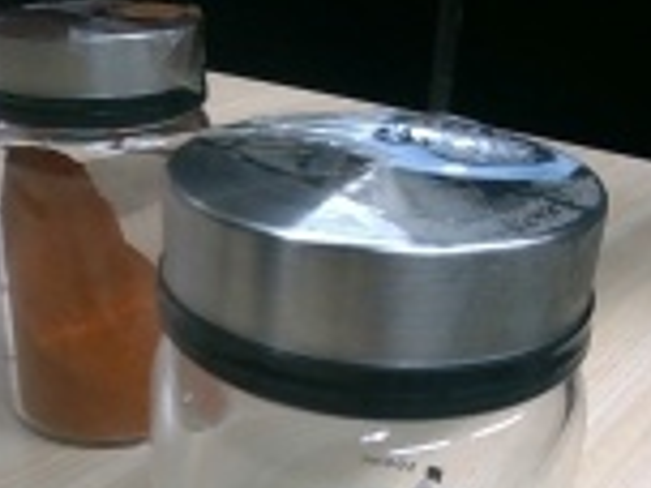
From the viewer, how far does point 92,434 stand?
240mm

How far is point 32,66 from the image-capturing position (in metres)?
0.217

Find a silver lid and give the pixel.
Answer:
(379,263)

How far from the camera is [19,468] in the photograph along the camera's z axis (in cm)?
22.8

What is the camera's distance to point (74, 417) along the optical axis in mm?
239

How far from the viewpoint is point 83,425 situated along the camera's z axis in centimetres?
24.0
